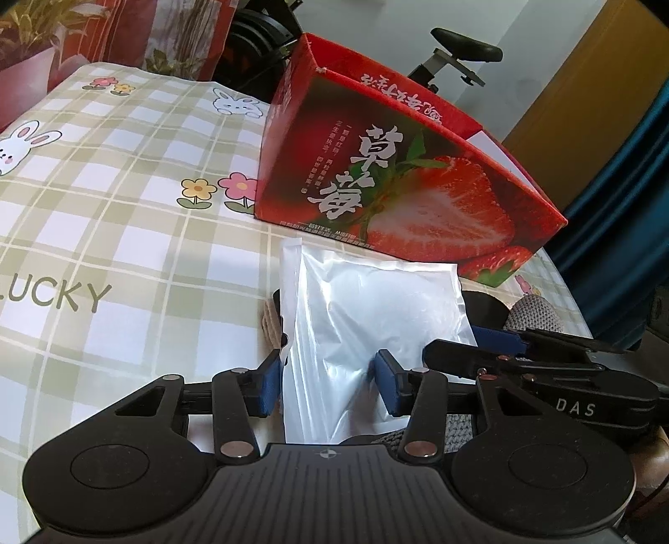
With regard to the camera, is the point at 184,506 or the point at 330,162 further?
the point at 330,162

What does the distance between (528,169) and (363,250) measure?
73.8 cm

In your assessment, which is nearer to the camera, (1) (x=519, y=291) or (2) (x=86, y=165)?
(2) (x=86, y=165)

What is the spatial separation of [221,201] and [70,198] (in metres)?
0.13

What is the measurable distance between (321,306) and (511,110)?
1.01 metres

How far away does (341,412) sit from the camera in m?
0.14

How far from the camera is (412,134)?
0.19 metres

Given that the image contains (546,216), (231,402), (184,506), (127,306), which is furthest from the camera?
(546,216)

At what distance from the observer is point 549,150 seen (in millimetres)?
648

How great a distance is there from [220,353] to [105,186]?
0.16 meters

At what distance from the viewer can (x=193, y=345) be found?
0.529 ft

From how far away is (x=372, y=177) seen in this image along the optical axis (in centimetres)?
21.9

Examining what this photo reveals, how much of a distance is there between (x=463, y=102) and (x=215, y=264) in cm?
129.1

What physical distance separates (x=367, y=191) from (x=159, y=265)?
157mm

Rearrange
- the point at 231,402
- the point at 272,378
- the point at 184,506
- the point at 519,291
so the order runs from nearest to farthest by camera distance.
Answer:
the point at 184,506
the point at 231,402
the point at 272,378
the point at 519,291

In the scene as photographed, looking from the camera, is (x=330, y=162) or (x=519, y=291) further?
(x=519, y=291)

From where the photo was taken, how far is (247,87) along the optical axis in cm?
90.1

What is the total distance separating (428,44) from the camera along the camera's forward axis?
3.107 ft

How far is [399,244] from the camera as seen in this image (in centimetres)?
27.8

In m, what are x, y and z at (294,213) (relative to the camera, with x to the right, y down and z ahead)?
(-0.027, -0.054, 0.239)

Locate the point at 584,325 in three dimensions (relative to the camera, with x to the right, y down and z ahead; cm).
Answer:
(50.2, 8.5, 45.9)

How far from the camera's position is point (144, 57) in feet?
1.43

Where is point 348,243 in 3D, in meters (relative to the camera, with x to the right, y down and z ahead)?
(0.017, -0.034, 0.273)
